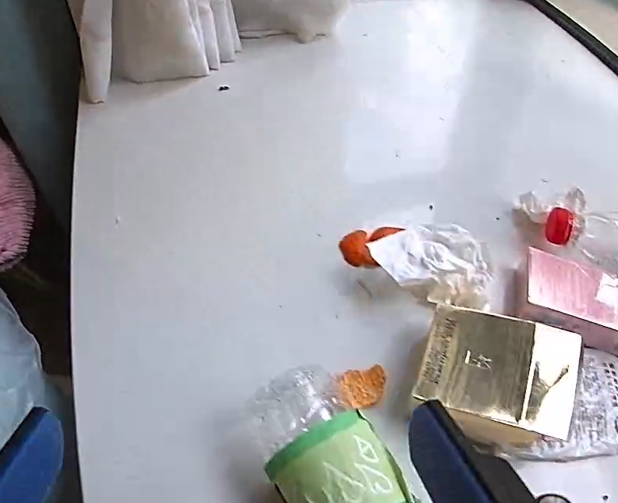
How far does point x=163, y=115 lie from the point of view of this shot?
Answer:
0.507 m.
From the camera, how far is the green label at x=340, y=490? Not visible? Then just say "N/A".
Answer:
0.222 m.
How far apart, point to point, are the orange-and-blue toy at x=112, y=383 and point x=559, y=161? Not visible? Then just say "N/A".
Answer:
N/A
